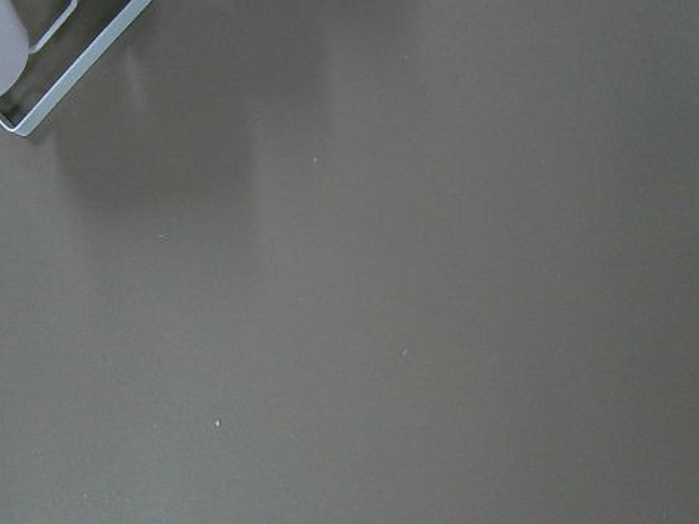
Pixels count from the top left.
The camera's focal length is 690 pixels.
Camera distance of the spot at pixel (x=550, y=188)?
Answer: 0.394 meters.
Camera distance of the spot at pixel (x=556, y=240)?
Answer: 0.393 meters.
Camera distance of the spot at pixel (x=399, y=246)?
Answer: 0.399 meters.
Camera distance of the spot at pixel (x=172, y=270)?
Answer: 0.408 meters.
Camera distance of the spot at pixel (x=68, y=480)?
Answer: 0.409 meters.
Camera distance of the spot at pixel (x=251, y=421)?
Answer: 0.402 meters.
